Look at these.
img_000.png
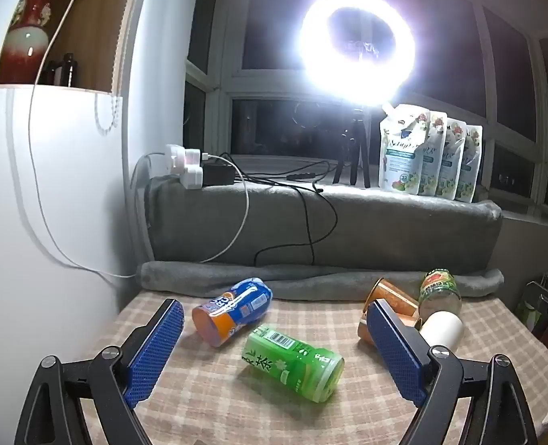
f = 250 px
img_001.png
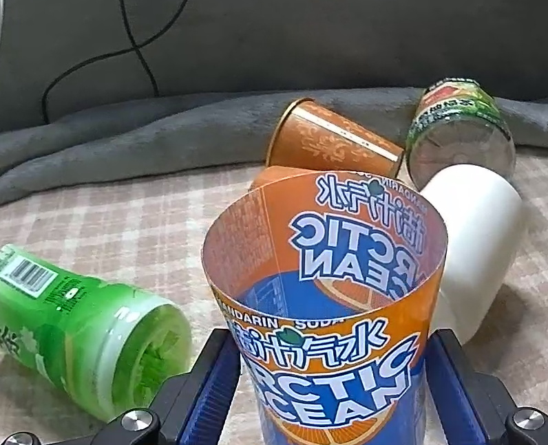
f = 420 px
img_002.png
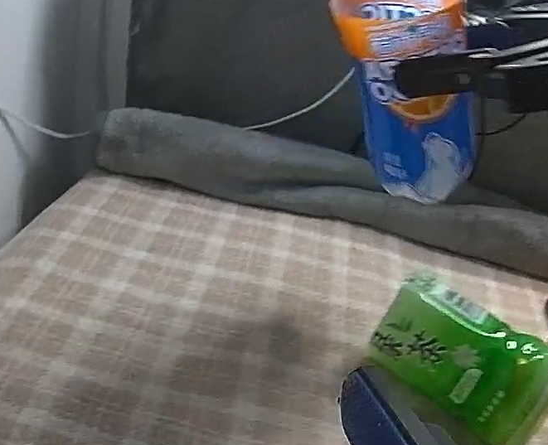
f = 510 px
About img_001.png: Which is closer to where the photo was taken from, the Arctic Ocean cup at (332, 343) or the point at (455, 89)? the Arctic Ocean cup at (332, 343)
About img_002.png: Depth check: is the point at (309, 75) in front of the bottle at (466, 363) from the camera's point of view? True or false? false
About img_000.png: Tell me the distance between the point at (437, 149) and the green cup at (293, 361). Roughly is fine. 0.57 m
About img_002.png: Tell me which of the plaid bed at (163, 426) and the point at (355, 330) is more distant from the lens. the point at (355, 330)
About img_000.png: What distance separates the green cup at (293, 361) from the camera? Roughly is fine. 0.24 m
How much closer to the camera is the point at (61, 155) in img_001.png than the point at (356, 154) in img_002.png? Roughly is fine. 0.14 m
